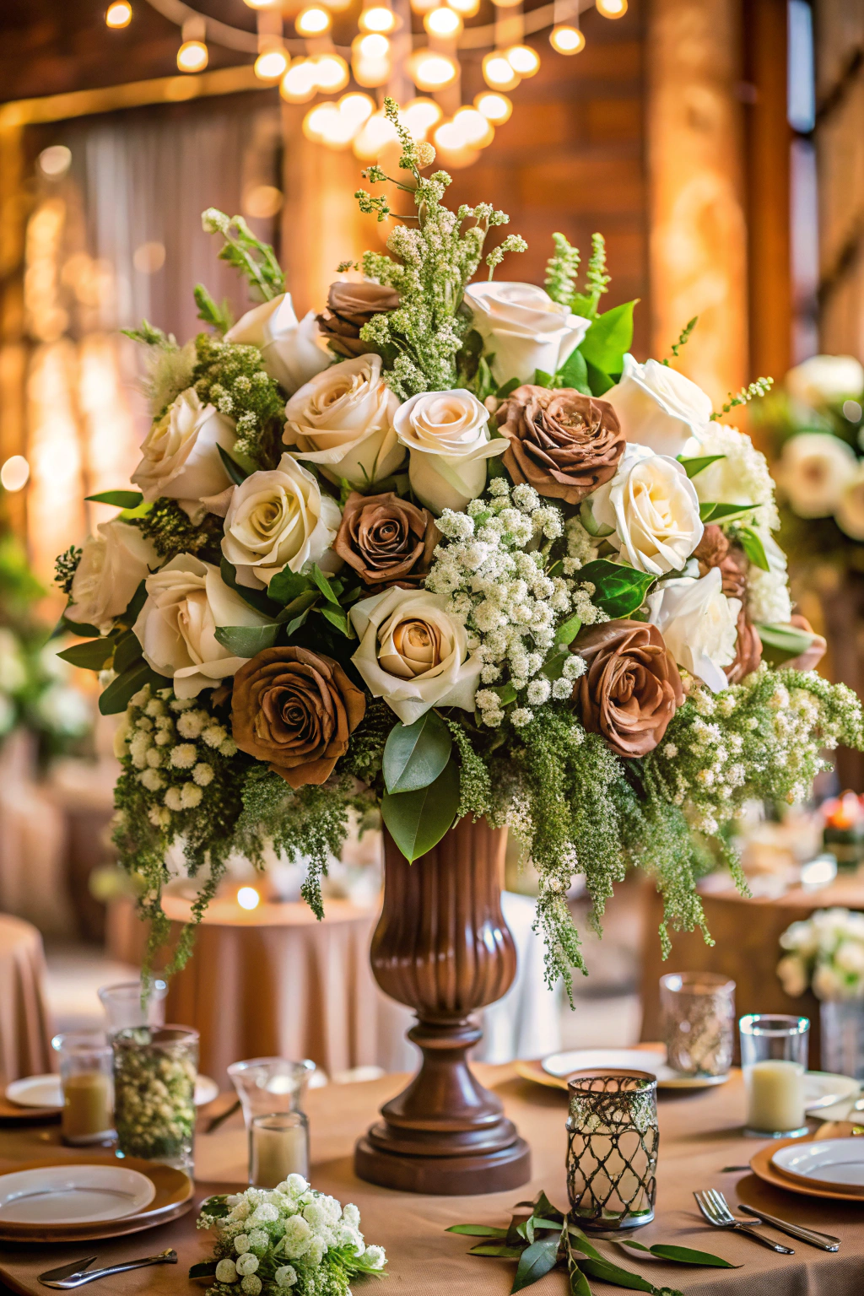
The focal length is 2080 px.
What's the z-distance of the glass votive holder at (612, 1148) from the camera (m)? Digits only.
Answer: 1.33
Could you check if the fork at (728, 1220) is closer to the camera than 3 m? (Y/N)
Answer: Y
Depth reading at the white rose at (191, 623) (m)? Digits only.
Answer: 1.36
How far do you reckon the glass votive holder at (612, 1148) is from the wooden urn vase at (445, 990) (m)? Digits only.
Answer: 0.19
Could you estimate how far the surface at (592, 442) is from the camera (m)? Digits only.
Answer: 1.36
How far does the camera sit from the brown rose at (294, 713) (m)? Digits only.
Answer: 1.33
Calculate the distance from the surface at (27, 1104) to the fork at (728, 1220). (Unit: m) Digits only.
Answer: 0.59
